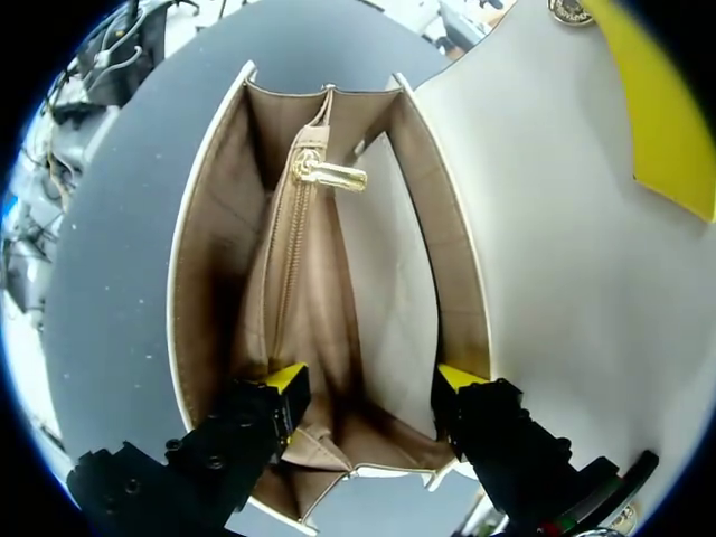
> Need the farther of pixel (181, 191) and pixel (341, 101) from the camera.
a: pixel (341, 101)
b: pixel (181, 191)
b
> Looking at this photo, would you say pixel (314, 143) is nearer to the camera than pixel (350, 88)?
a: No
b: Yes
b
> From the camera, how far is pixel (323, 133)?
a: 16.4 cm
b: 7.6 cm
c: 3.5 cm
b
> Depth reading at pixel (260, 346)?
a: 8.2 cm
b: 14.9 cm
a
> Range to pixel (384, 101)?
a: 5.0 cm
b: 9.0 cm
b
> How far do you reckon pixel (181, 191) is from pixel (350, 88)?
a: 84.7 cm
b: 21.7 cm
c: 167.4 cm
d: 42.9 cm
b
> How far is it from pixel (341, 101) over to pixel (323, 133)?
a: 2.6 cm
b: 1.6 cm
a
> Any idea how far pixel (384, 101) is from pixel (314, 143)?
a: 4.7 cm
b: 22.1 cm
c: 10.2 cm
a
